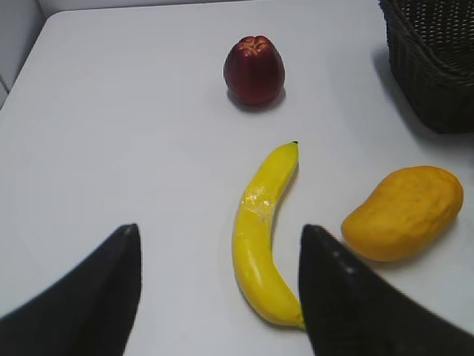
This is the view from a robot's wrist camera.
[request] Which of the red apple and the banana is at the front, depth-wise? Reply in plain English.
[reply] The nearer to the camera, of the red apple and the banana, is the banana.
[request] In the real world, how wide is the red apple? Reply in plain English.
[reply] A grasp on the red apple requires a jaw opening of about 71 millimetres.
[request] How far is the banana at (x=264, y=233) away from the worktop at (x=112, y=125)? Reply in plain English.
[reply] The banana and the worktop sit about 232 millimetres from each other.
